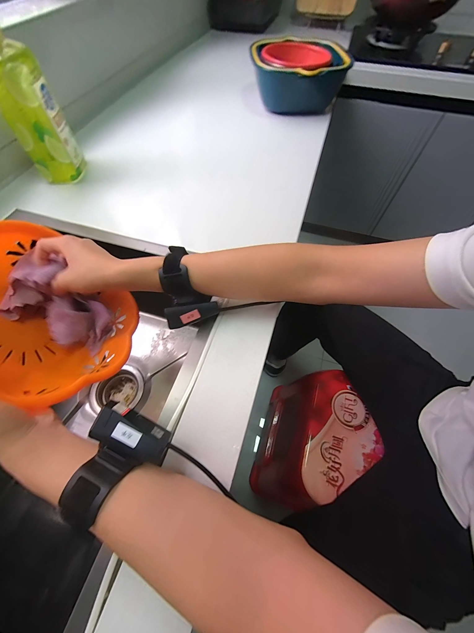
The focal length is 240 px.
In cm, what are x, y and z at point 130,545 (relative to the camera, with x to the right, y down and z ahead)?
(-8.3, 17.8, 18.9)

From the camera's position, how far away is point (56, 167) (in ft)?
1.520

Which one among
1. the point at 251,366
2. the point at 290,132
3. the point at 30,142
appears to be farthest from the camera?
the point at 290,132

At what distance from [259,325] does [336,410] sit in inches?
13.27

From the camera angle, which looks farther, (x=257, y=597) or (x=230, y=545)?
(x=230, y=545)

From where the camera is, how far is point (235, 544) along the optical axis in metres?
0.186

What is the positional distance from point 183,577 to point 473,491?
1.245ft

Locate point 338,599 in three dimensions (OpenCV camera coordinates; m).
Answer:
(0.063, 0.175, 0.152)

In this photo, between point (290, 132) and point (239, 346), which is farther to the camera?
point (290, 132)

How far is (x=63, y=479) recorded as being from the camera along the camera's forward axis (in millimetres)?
205

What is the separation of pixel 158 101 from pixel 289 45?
1.916 ft

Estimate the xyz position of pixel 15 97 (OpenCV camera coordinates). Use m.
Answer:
(-0.338, -0.334, 0.373)

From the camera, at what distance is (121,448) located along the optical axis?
0.217 meters

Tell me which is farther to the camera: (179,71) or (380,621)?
(179,71)

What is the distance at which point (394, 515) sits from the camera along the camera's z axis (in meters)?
0.435

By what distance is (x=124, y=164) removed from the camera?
3.368ft

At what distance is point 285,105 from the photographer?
2.212ft

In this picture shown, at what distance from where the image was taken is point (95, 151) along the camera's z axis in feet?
3.384

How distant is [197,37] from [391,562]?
173.9 cm

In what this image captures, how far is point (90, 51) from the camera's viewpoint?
0.890 m

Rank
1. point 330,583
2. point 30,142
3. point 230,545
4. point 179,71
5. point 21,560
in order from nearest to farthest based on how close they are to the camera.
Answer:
point 330,583 → point 230,545 → point 21,560 → point 30,142 → point 179,71

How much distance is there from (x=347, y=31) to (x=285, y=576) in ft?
5.977

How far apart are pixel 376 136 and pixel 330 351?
1.098 metres
